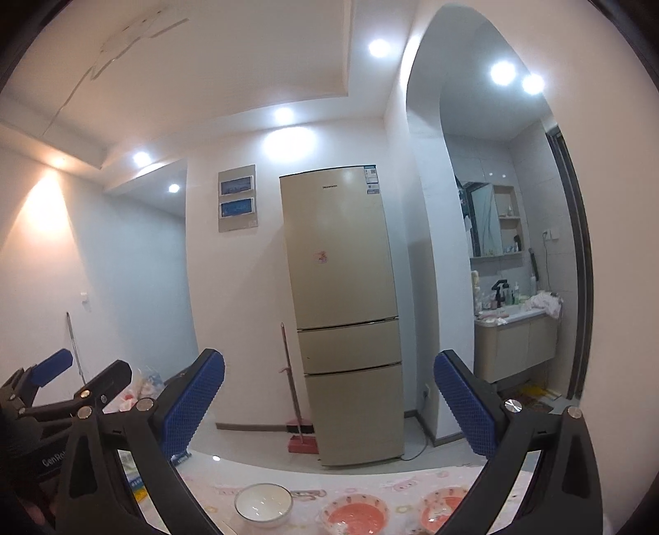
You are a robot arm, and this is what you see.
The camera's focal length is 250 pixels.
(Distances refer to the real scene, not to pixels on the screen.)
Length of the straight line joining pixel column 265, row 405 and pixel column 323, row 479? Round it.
1.5 metres.

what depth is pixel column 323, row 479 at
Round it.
0.5 metres.

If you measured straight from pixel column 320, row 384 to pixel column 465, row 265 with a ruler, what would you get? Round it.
1.0 metres.

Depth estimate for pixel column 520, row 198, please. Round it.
1.7 metres.

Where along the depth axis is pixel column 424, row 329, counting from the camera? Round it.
1.6 metres.

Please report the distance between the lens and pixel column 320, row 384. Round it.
1.2 metres.

